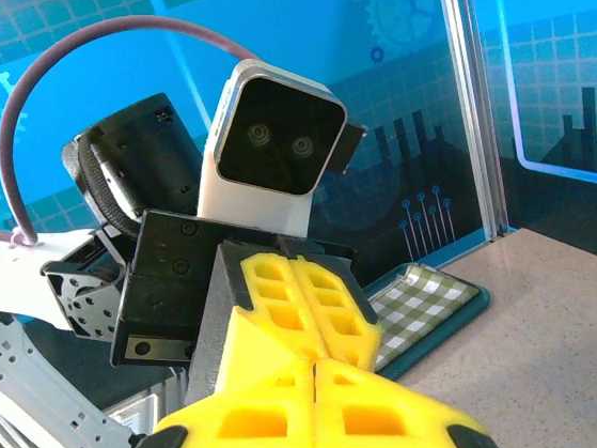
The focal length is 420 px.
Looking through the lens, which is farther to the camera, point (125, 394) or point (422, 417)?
point (125, 394)

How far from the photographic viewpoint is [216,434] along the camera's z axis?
63 millimetres

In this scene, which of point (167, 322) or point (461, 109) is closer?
point (167, 322)

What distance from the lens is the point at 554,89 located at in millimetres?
664

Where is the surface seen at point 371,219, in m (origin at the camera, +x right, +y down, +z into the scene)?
(0.147, -0.009, 0.846)

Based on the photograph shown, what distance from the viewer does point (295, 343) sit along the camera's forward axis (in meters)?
0.11

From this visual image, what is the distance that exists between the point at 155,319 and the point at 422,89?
0.76 metres

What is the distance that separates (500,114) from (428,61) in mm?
175

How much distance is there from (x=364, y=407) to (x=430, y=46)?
32.78 inches

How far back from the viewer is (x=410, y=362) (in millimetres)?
635

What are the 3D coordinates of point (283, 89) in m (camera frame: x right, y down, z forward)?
(-0.005, -0.047, 0.146)

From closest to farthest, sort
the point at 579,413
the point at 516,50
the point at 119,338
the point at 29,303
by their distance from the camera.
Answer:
the point at 119,338 → the point at 29,303 → the point at 579,413 → the point at 516,50

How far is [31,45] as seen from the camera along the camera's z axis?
0.60 metres

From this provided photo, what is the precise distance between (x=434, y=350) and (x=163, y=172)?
0.56 meters

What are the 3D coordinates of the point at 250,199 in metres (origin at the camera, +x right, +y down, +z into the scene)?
(-0.020, -0.010, 0.174)

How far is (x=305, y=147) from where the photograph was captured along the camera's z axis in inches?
6.36

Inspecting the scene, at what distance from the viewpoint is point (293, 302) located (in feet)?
0.42

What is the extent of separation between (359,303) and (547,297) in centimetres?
65.7

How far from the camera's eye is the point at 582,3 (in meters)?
0.57

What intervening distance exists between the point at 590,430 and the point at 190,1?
0.78 meters

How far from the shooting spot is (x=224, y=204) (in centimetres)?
17.5

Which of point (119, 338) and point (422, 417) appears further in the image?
point (119, 338)

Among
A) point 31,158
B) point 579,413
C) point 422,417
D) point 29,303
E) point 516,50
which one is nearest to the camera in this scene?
point 422,417
